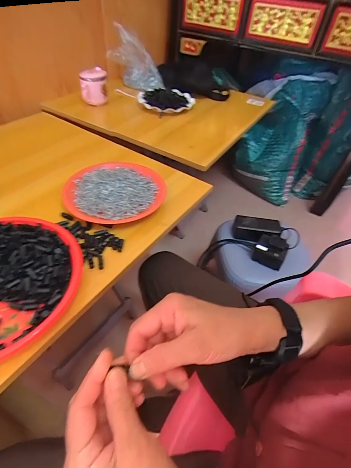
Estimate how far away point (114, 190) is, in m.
0.503
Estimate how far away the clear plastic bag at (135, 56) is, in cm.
94.1
